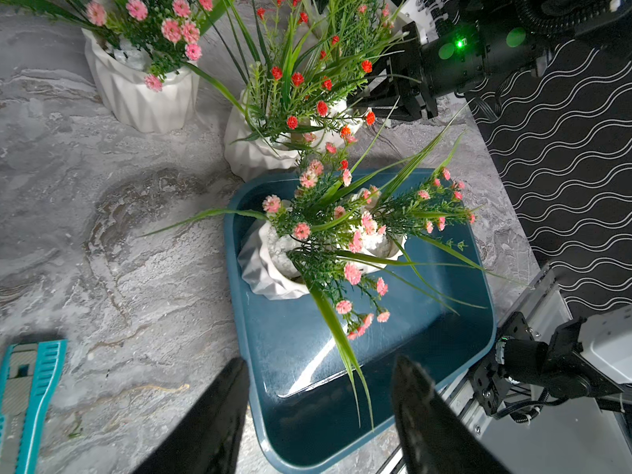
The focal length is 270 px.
Q: Is more or less of the potted gypsophila seen at (142, 35) found on the photo's right half than on its left half?
A: less
Q: From the middle of the image, which direction, left or right, should a sideways sweep go so that it meets the teal utility knife seen at (31, 367) on its way to the border?
A: left
Q: From the camera's view, if the gripper moved a little leftward, would the space between it and the teal utility knife seen at (31, 367) get smaller or larger?
A: smaller
